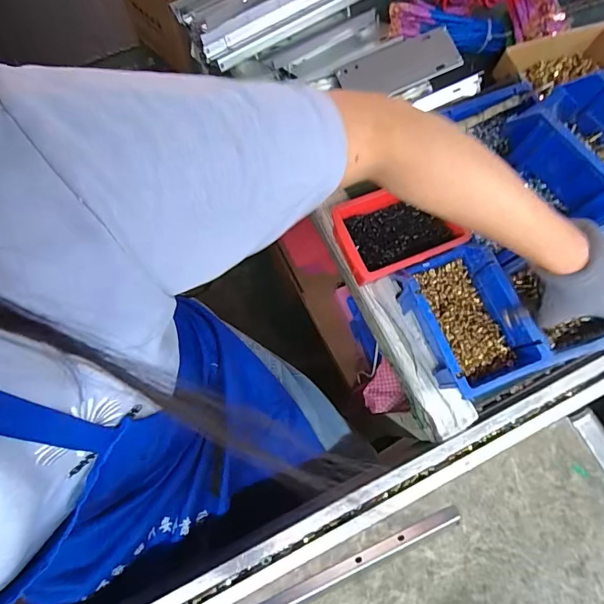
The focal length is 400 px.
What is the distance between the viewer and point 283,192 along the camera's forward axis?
0.845 ft

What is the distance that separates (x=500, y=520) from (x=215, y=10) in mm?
742

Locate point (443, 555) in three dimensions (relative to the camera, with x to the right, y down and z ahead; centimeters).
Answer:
(15.7, 28.2, 44.4)

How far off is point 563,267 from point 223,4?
0.541 metres

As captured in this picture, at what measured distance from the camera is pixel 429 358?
478 mm

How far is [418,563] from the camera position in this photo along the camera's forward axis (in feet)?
1.448

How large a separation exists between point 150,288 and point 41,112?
91 millimetres

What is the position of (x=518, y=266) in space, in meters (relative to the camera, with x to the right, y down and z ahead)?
(0.248, -0.040, 0.457)

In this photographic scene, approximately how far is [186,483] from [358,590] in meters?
0.262

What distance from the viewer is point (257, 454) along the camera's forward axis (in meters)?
0.576

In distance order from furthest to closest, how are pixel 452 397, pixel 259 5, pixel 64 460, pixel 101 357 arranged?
pixel 259 5, pixel 452 397, pixel 64 460, pixel 101 357

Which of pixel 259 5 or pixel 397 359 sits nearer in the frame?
pixel 397 359

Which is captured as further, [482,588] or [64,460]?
[482,588]

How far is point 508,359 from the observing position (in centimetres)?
44.7

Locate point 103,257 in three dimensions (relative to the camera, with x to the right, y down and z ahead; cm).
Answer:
(-9.1, -2.1, 18.3)

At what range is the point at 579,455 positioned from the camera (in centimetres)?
47.4

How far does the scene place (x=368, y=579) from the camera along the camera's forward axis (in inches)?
17.11

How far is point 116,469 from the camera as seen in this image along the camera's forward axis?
528 millimetres

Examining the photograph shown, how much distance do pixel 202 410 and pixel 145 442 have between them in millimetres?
84

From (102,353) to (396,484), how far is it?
378 mm

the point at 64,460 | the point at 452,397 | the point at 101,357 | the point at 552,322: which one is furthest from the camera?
the point at 452,397

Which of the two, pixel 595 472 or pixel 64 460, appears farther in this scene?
pixel 595 472

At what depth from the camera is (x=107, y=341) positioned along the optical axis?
212mm
